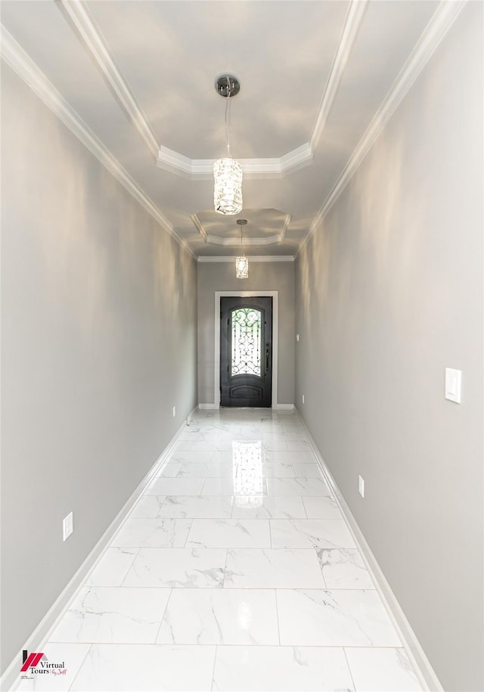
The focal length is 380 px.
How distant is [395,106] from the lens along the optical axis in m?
1.88

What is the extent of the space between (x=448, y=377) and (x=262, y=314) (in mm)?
5130

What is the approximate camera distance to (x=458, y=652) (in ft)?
4.25

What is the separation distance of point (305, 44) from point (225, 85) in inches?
18.2

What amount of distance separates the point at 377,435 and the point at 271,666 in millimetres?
1208

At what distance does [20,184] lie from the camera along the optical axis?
162 centimetres

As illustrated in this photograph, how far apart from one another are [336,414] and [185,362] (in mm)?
2707

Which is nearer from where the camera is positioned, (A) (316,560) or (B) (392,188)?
(B) (392,188)

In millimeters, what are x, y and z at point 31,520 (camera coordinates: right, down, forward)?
(-937, 777, 1688)

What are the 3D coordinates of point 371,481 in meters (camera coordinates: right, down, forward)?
(0.78, 0.81, 2.27)

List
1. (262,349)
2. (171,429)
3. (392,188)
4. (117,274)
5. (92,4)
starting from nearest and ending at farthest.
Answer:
(92,4) → (392,188) → (117,274) → (171,429) → (262,349)

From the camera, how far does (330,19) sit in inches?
60.6

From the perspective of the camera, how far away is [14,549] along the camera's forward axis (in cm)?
157

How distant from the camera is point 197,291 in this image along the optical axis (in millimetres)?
6359

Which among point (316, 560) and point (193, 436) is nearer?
point (316, 560)

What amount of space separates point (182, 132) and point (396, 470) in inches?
93.2

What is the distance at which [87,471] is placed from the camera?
2.24 m

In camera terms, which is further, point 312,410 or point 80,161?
point 312,410

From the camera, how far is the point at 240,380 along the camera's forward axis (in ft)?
21.4

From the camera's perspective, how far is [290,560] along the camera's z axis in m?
2.31

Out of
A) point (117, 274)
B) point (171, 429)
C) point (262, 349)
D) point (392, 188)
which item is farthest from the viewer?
point (262, 349)

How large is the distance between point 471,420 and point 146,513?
2486 mm

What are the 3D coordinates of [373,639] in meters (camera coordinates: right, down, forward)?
(0.60, 1.34, 1.73)
